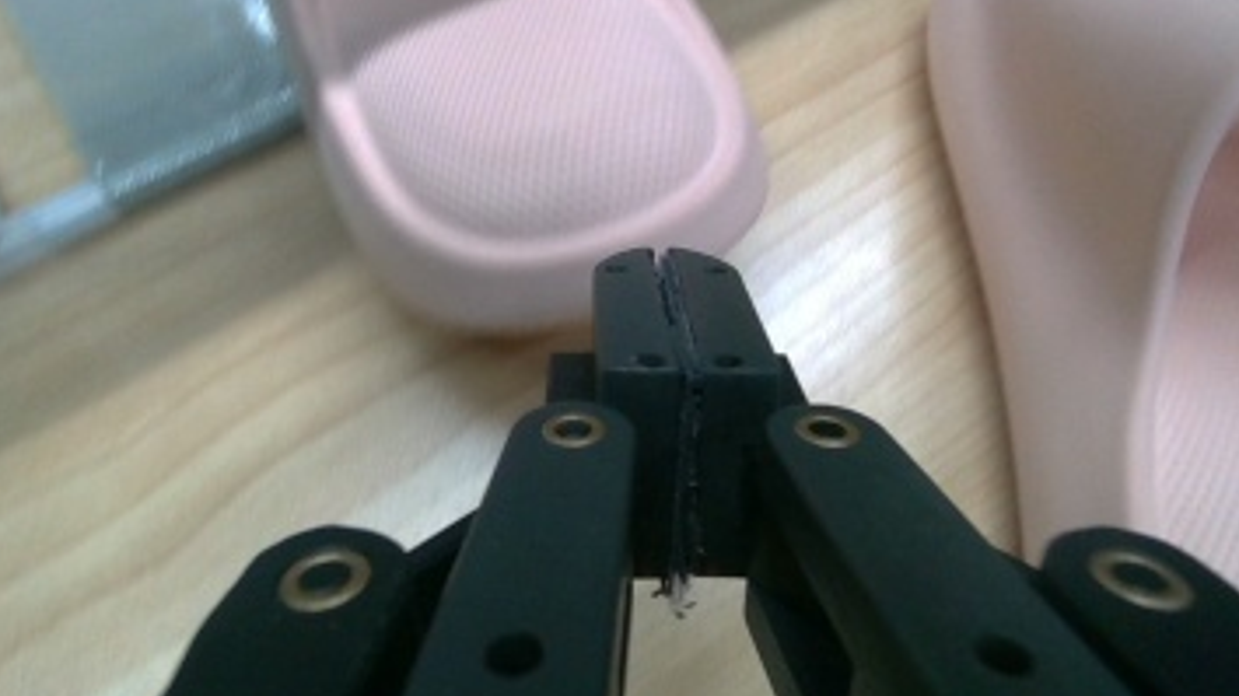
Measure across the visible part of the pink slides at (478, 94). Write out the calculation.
Real span ≈ 8.5 cm
Opposite edges: (321, 142), (710, 24)
Span in pixels = sqrt((710 - 321)^2 + (142 - 24)^2) = 407 px
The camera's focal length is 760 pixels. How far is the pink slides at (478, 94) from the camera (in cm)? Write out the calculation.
Distance = focal length * real span / span in pixels = 760 * 8.5 / 407 = 15.9 cm
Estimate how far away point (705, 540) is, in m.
0.083
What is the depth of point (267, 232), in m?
0.188
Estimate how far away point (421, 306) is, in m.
0.147
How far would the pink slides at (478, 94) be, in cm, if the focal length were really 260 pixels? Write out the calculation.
Distance = focal length * real span / span in pixels = 260 * 8.5 / 407 = 5.4 cm
